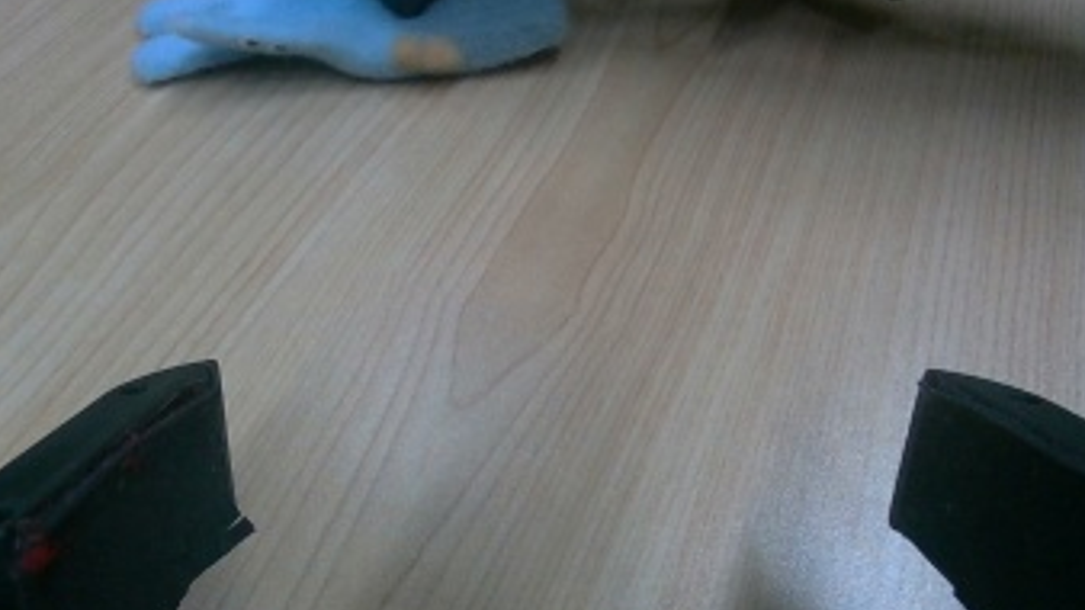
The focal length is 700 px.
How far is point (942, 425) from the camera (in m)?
0.08
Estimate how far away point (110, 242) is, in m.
0.17
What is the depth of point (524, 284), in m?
0.15
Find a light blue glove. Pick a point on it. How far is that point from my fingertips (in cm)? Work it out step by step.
Where the fingertips would meet: pixel (556, 415), depth ≈ 11.4 cm
Light blue glove: pixel (216, 24), depth ≈ 18.8 cm
Ahead = object depth - fingertip depth = 18.8 - 11.4 = 7.4 cm
Right of the fingertips ≈ -8.6 cm
Down from the fingertips ≈ -10.1 cm
Straight-line distance = √(ahead² + right² + down²) = √(7.4² + (-8.6)² + (-10.1)²) = 15.2 cm
